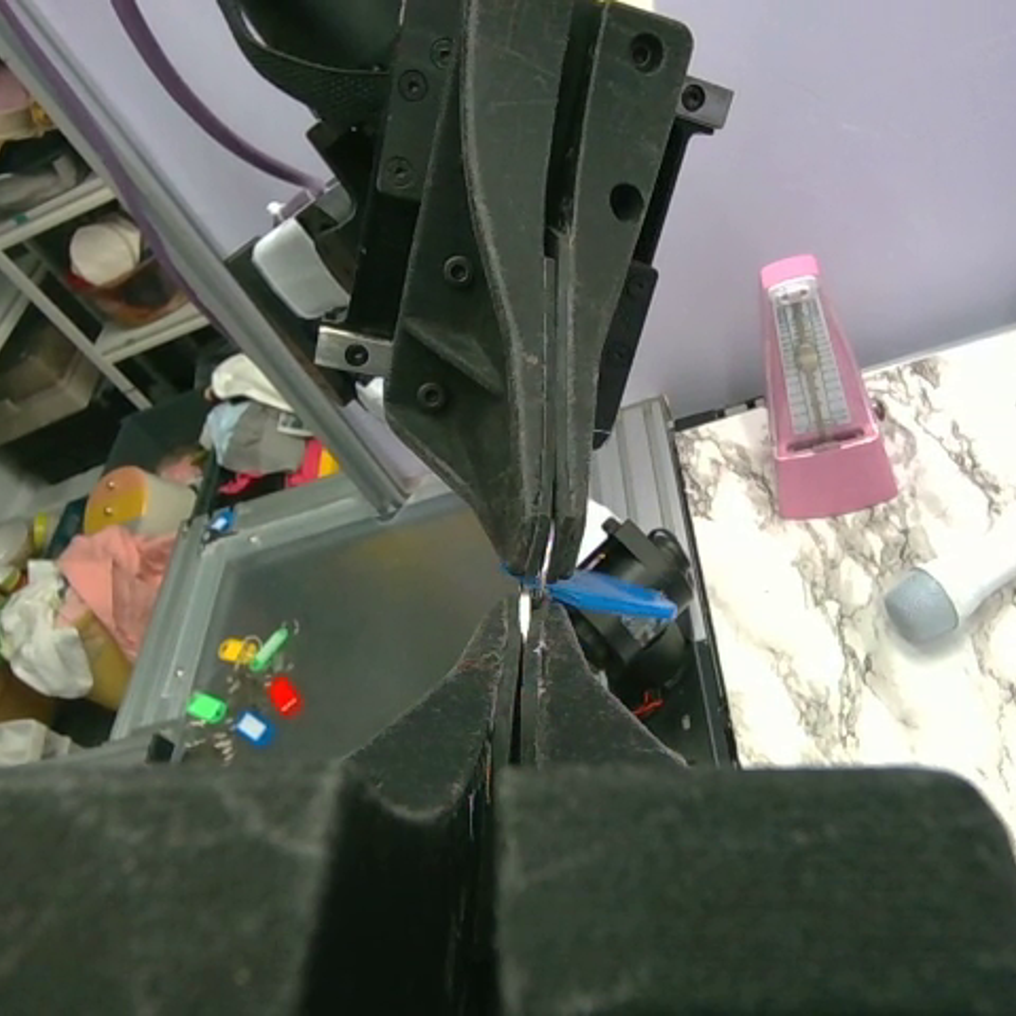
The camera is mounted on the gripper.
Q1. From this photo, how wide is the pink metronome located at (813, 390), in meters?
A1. 0.069 meters.

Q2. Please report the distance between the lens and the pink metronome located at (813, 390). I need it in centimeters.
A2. 60.5 centimeters.

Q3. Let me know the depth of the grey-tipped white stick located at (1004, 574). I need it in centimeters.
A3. 55.4 centimeters.

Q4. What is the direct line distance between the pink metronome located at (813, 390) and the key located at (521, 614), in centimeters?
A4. 51.4 centimeters.

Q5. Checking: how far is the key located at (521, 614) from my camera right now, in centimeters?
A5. 13.9 centimeters.

